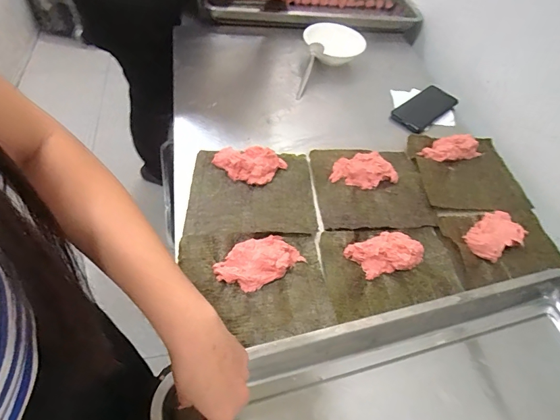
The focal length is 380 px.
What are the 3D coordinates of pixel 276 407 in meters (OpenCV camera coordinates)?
(-0.003, 0.230, 0.445)

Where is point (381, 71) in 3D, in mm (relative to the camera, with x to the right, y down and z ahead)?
(241, -330, 895)

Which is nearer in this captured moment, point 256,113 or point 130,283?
point 130,283

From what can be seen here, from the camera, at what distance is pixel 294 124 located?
75.2cm

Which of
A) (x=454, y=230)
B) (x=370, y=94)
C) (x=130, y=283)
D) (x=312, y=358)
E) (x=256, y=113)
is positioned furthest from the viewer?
(x=370, y=94)

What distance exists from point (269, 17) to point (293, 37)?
6.9cm

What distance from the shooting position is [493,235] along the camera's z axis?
0.58 meters

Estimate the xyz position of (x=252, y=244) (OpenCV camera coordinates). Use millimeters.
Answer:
(-36, 48, 525)

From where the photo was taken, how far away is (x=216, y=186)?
2.069 ft

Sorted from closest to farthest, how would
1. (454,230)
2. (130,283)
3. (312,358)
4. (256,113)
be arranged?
(130,283) < (312,358) < (454,230) < (256,113)

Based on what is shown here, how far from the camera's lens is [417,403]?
45.3cm

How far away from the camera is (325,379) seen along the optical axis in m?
0.46

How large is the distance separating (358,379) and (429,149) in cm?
44.0

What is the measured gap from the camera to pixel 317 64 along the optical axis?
34.93 inches

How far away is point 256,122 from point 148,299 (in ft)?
1.64

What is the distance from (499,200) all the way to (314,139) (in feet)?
1.15

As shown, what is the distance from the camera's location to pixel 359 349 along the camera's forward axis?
464 millimetres

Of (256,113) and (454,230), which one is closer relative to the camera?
(454,230)

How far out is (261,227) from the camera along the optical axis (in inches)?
22.69

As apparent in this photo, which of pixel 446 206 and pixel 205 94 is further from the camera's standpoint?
pixel 205 94

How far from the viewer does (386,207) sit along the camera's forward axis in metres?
0.62

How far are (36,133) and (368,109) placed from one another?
0.65m

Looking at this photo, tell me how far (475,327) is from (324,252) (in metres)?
0.23
